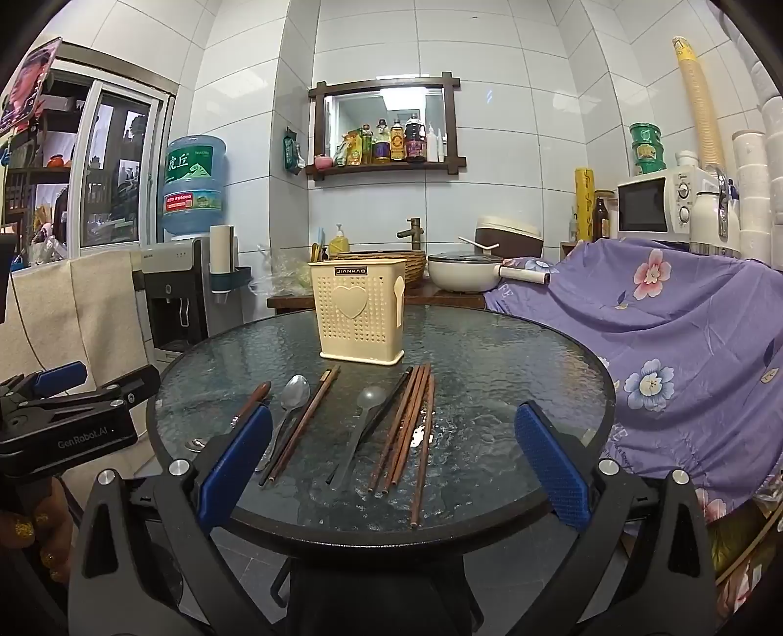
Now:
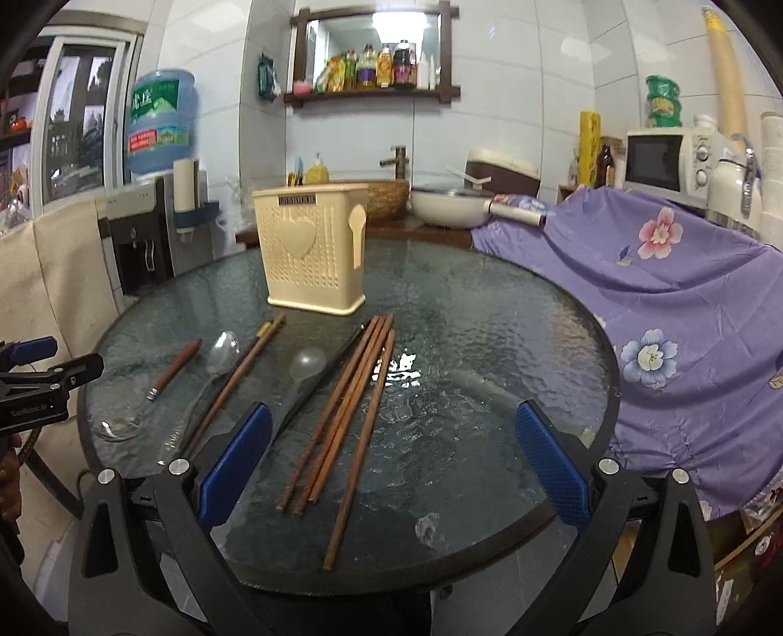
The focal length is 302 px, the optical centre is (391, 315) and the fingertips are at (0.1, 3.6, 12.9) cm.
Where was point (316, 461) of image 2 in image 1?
[392, 460]
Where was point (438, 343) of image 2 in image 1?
[468, 382]
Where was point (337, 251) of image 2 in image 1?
[385, 313]
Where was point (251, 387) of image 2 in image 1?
[323, 418]
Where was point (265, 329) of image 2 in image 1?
[326, 375]
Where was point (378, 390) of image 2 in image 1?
[429, 414]
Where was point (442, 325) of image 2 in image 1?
[468, 370]
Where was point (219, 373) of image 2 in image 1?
[296, 405]
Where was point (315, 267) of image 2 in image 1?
[365, 326]
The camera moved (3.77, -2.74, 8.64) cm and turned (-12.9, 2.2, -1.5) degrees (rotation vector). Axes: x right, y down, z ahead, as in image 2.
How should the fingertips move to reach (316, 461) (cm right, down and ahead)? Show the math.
Match in image 1: (392, 460)
Lens distortion: large, but it mostly cancels out here
With the camera's turn undone = (392, 460) rotated by (12.9, -2.2, 1.5) degrees = (378, 383)
Disparity in y = 383 - 461 = -78 px
Pixels from centre = 383 - 315 = 68 px
Depth = (focal length × move down - pixels from centre × move ahead) / disparity = (302 × (-2.74) - 68 × 8.64) / (-78) = (-827.48 - 587.52) / (-78) = -1415 / (-78) = 18.1 cm
Right of the camera ≈ -5.1 cm
Down from the camera ≈ 9.8 cm
From the fingertips = (right, down, depth) - fingertips = (-5.1, 9.8, 18.1) - (0.1, 3.6, 12.9) = (-5.2, 6.2, 5.2) cm
Between the fingers? no
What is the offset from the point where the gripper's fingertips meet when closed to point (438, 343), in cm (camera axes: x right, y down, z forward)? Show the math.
Match in image 1: (468, 382)
Lens distortion: too large to triangulate
Depth by eye ≈ 32.0 cm
Right of the camera = (x - centre x) × depth / focal length = (438 - 391) × 32.0 / 302 = 5.0 cm
Down from the camera = (y - centre y) × depth / focal length = (343 - 315) × 32.0 / 302 = 3.0 cm
From the fingertips = (right, down, depth) - fingertips = (5.0, 3.0, 32.0) - (0.1, 3.6, 12.9) = (4.9, -0.6, 19.1) cm
Between the fingers? no
